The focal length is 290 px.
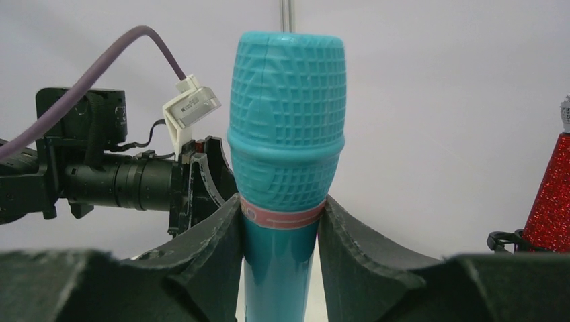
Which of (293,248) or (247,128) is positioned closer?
(247,128)

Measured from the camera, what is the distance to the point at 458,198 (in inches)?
21.19

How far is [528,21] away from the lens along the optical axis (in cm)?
41.6

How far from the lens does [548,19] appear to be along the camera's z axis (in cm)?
40.0

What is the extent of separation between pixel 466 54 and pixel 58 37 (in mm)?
751

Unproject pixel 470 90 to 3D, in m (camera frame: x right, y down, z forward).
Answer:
(0.315, -0.124, 0.489)

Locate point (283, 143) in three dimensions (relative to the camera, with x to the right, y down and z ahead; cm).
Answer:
(0.0, -0.6, 8.8)

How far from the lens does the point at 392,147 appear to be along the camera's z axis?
633 millimetres

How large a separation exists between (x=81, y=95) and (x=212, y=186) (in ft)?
0.452

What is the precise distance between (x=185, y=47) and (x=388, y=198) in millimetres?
583

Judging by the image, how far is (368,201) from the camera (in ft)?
2.352

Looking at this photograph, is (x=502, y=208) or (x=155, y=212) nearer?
(x=502, y=208)

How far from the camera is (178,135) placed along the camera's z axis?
10.79 inches

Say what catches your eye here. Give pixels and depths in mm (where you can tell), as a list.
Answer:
- pink ring [281, 217]
- cyan microphone [288, 134]: 87 mm

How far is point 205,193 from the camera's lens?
0.912 feet

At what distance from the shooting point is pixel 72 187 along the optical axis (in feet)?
0.901

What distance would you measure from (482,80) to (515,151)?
0.126 meters

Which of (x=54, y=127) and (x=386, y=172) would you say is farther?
(x=386, y=172)
